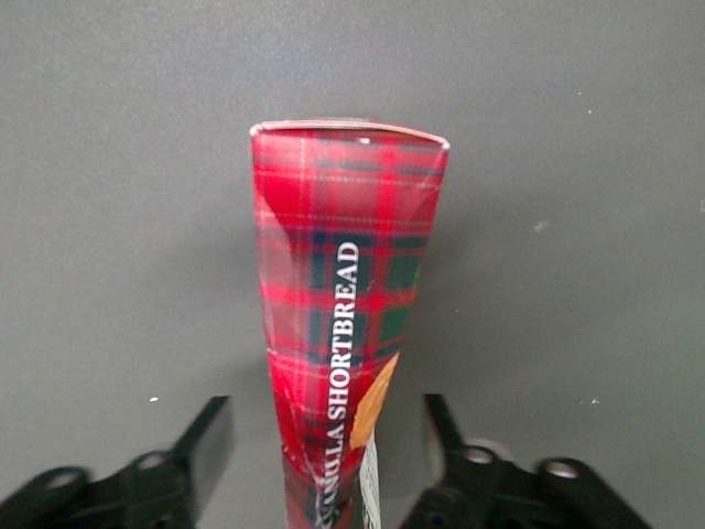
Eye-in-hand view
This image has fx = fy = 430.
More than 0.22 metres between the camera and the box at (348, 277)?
No.
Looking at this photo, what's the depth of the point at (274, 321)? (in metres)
About 0.108 metres.
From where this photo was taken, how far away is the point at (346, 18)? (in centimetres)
About 17.4 centimetres.
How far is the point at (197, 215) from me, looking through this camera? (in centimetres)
About 19.5 centimetres.
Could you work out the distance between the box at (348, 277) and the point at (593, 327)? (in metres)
About 0.189 metres.
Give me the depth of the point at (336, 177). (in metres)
About 0.091 metres.
